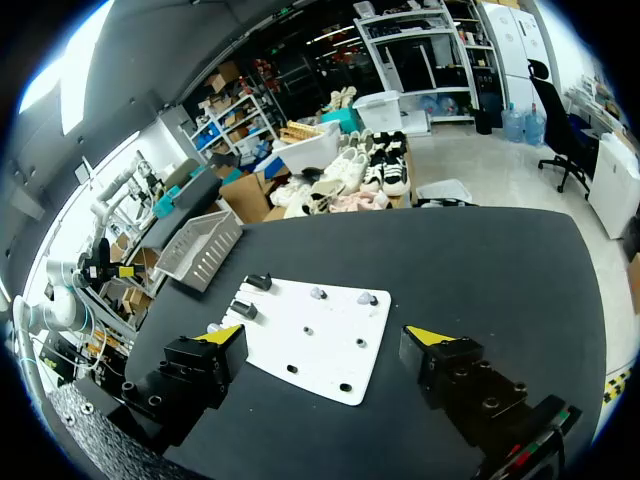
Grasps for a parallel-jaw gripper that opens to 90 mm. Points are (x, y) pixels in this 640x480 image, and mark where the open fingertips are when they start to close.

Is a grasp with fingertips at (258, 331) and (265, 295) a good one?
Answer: No

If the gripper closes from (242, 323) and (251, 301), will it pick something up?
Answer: Yes

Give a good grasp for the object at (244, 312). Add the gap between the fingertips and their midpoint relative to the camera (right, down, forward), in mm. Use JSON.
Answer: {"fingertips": [[235, 323], [248, 297]], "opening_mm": 56, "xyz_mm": [-153, 110, 358]}

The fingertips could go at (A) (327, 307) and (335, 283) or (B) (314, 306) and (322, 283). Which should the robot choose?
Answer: B

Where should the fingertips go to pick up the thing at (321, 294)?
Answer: [[315, 304], [322, 284]]

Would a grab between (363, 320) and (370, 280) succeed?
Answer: Yes

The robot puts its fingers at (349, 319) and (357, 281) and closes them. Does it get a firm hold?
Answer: No

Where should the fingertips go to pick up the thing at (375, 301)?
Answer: [[366, 312], [370, 287]]

